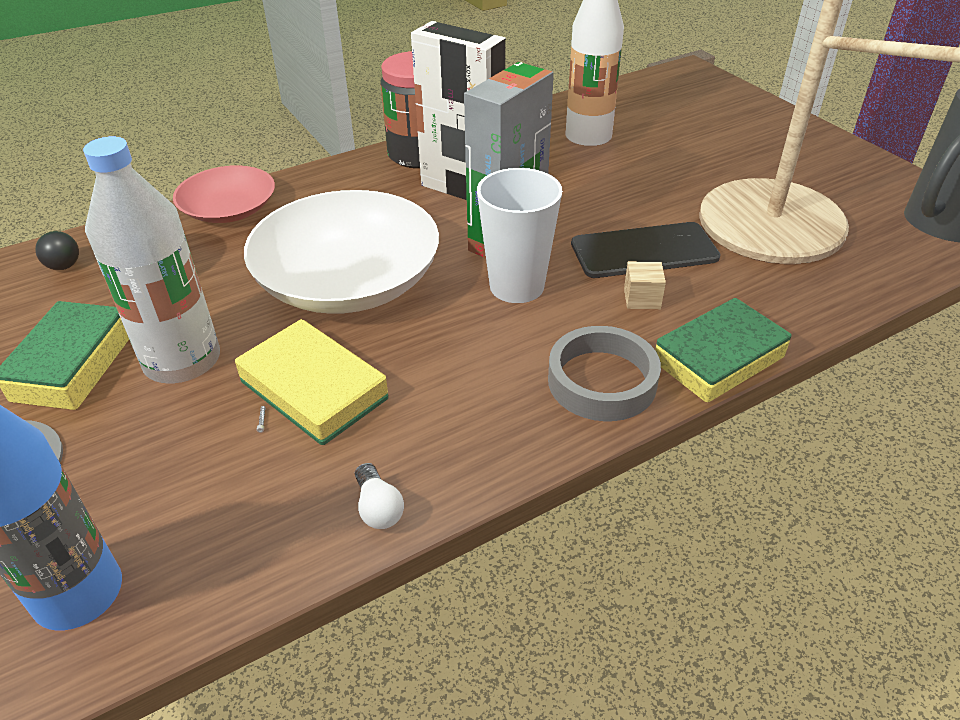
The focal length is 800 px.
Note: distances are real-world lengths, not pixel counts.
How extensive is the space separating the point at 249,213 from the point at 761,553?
1114 mm

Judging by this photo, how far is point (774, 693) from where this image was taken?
50.71 inches

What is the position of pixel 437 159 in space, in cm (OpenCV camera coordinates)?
(-4.8, -22.7, 90.4)

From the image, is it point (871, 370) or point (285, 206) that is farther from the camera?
point (871, 370)

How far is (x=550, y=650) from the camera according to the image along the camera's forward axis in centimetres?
134.6

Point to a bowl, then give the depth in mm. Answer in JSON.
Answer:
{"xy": [224, 193], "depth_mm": 927}

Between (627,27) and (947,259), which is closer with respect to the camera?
(947,259)

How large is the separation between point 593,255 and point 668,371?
0.18 metres

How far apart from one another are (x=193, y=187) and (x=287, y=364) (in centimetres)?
35.2

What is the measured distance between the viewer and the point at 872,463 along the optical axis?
163.5 centimetres

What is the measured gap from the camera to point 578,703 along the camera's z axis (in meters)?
1.28

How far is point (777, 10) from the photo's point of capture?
11.547ft

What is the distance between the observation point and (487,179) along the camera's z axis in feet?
2.43

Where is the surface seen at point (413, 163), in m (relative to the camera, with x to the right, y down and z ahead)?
(-0.080, -0.237, 0.962)

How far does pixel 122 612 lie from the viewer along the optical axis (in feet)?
1.77

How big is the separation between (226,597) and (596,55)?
717mm

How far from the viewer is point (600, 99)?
96.9cm

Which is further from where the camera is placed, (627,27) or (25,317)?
(627,27)
